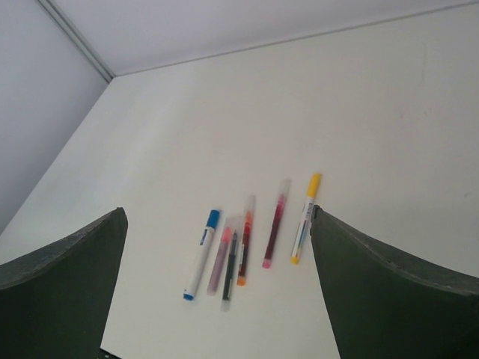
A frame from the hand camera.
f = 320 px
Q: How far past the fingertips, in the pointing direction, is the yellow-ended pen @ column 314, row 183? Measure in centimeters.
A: 21
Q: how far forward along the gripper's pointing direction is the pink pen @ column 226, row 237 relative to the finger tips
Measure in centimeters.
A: 16
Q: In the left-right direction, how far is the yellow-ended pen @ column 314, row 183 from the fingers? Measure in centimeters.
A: right: 14
